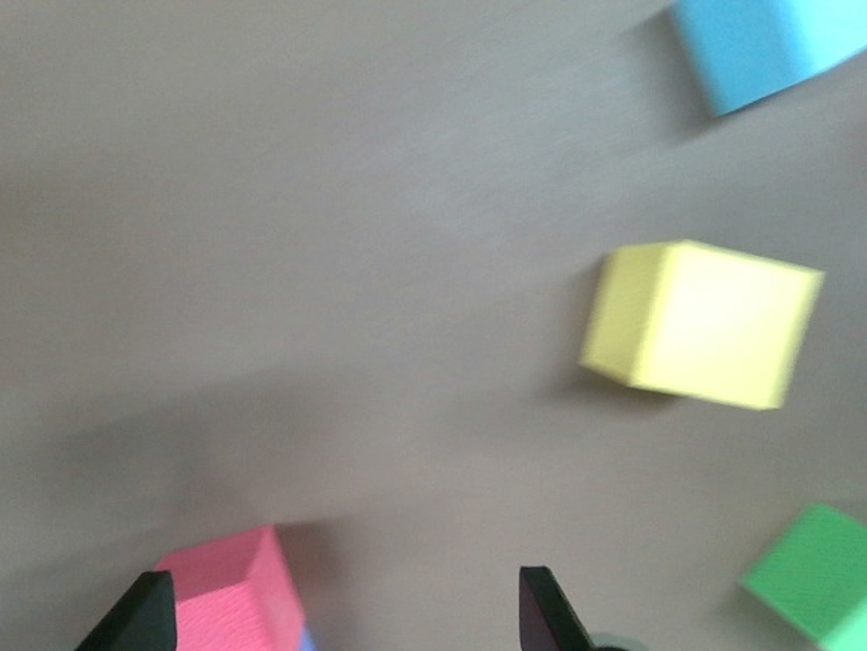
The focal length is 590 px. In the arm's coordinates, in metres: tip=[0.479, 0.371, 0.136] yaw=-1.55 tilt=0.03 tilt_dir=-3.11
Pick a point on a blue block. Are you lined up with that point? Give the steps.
Blue block: pixel (754, 49)
Where the gripper would land: (362, 441)
Offset right in the image ≈ 0.175 m
Offset up in the image ≈ 0.179 m
Image right, in the arm's axes = (cos(yaw), sin(yaw)) = (cos(-1.55), sin(-1.55)) = (0.021, -1.000)
Image up, in the arm's axes = (-sin(yaw), cos(yaw)) = (1.000, 0.021)
Move = offset right × image right + offset up × image up = 0.175 × (0.021, -1.000) + 0.179 × (1.000, 0.021) = (0.183, -0.171) m
Goal = tip + move = (0.479, 0.371) + (0.183, -0.171) = (0.662, 0.200) m
Length of the move = √(0.183² + (-0.171)²) = 0.250 m
Lined up (within 0.02 m)? 0.250 ≥ 0.02, so no
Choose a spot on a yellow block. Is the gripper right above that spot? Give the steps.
Yellow block: pixel (693, 318)
Where the gripper would land: (362, 441)
Offset right in the image ≈ 0.143 m
Offset up in the image ≈ 0.064 m
Image right, in the arm's axes = (cos(yaw), sin(yaw)) = (cos(-1.55), sin(-1.55)) = (0.021, -1.000)
Image up, in the arm's axes = (-sin(yaw), cos(yaw)) = (1.000, 0.021)
Move = offset right × image right + offset up × image up = 0.143 × (0.021, -1.000) + 0.064 × (1.000, 0.021) = (0.067, -0.142) m
Goal = tip + move = (0.479, 0.371) + (0.067, -0.142) = (0.546, 0.229) m
Length of the move = √(0.067² + (-0.142)²) = 0.157 m
Lined up (within 0.02 m)? 0.157 ≥ 0.02, so no
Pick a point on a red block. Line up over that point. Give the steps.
Red block: pixel (239, 609)
Where the gripper would land: (362, 441)
Offset right in the image ≈ -0.052 m
Offset up in the image ≈ -0.057 m
Image right, in the arm's axes = (cos(yaw), sin(yaw)) = (cos(-1.55), sin(-1.55)) = (0.021, -1.000)
Image up, in the arm's axes = (-sin(yaw), cos(yaw)) = (1.000, 0.021)
Move = offset right × image right + offset up × image up = -0.052 × (0.021, -1.000) + (-0.057) × (1.000, 0.021) = (-0.058, 0.051) m
Goal = tip + move = (0.479, 0.371) + (-0.058, 0.051) = (0.421, 0.422) m
Length of the move = √((-0.058)² + 0.051²) = 0.077 m
Lined up already (within 0.02 m)? 0.077 ≥ 0.02, so no
